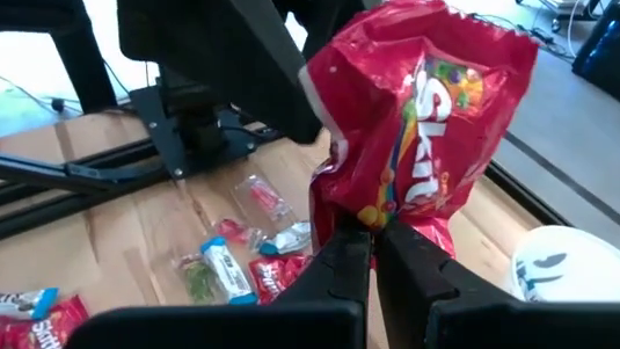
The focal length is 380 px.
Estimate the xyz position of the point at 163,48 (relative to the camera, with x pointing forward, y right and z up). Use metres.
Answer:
(0.124, -0.047, 0.041)

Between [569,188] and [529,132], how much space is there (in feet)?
1.365

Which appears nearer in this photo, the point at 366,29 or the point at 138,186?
the point at 366,29

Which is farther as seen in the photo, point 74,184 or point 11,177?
point 74,184

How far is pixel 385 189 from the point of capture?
9.2 centimetres

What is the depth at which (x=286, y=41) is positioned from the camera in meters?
0.093

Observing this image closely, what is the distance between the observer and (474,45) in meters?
0.095

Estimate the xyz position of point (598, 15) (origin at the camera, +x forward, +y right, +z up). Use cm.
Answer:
(281.5, 234.9, 129.3)

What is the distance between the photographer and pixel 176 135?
56.8 cm

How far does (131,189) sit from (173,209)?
65 millimetres

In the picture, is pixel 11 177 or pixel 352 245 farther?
pixel 11 177

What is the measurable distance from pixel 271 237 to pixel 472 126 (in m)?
0.413

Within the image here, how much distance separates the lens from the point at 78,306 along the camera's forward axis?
1.369ft

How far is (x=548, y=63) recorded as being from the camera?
8.506 ft

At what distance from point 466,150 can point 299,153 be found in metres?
0.506

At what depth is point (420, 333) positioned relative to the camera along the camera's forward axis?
6.4cm

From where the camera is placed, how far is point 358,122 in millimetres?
89

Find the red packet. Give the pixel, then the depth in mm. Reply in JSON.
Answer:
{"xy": [365, 217], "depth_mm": 93}
